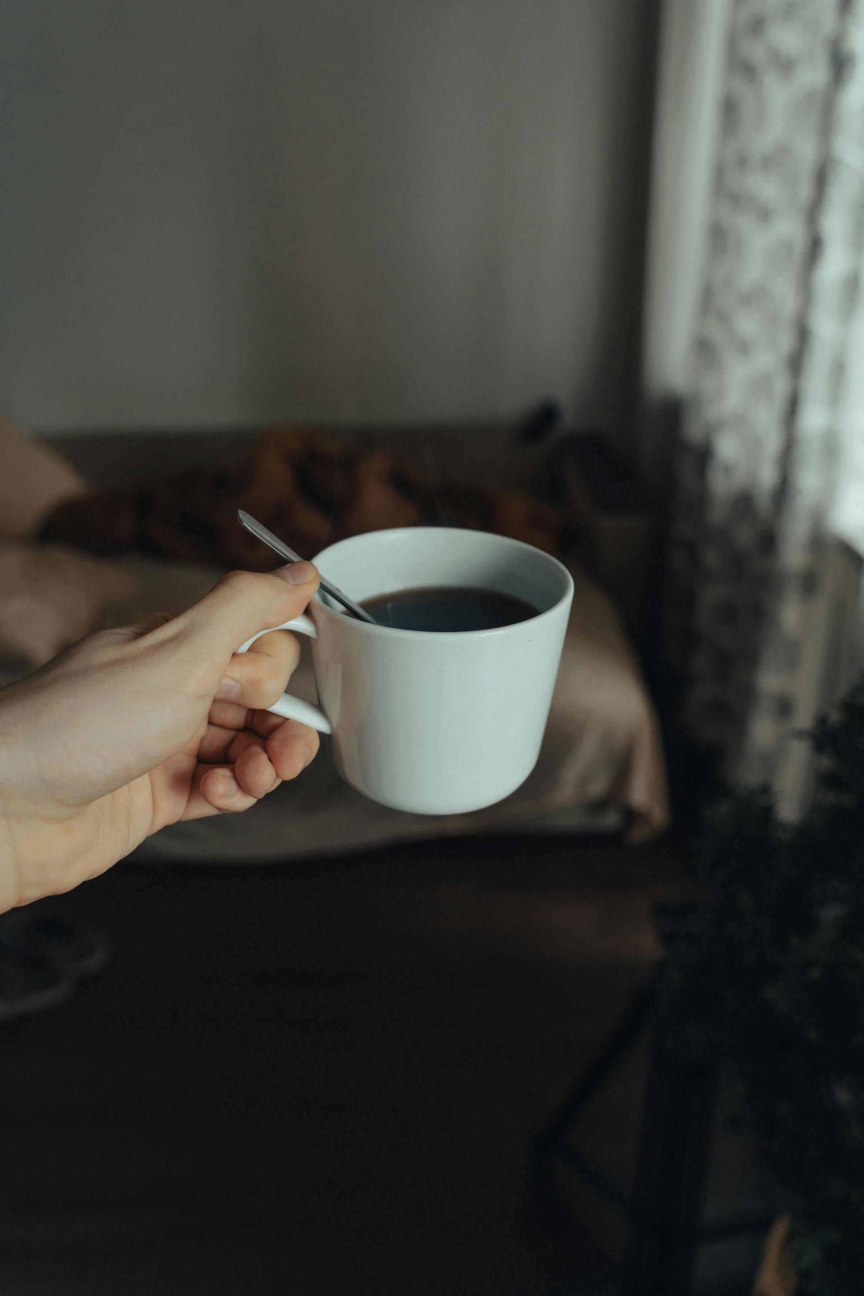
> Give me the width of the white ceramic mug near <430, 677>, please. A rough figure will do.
0.10 m.
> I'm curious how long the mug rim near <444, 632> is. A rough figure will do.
0.08 m.
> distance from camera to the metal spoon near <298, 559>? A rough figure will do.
0.38 m.
